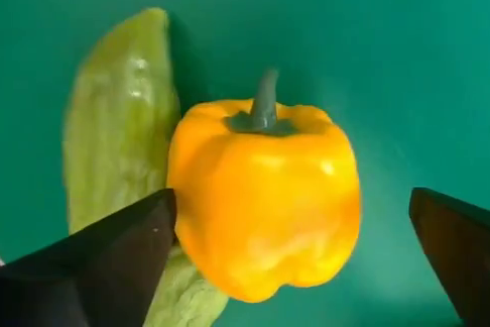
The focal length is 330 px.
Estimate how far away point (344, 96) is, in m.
0.170
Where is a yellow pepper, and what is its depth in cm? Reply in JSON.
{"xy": [263, 174], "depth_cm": 9.7}
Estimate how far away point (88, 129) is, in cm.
13.5
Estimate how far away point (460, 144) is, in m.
0.176
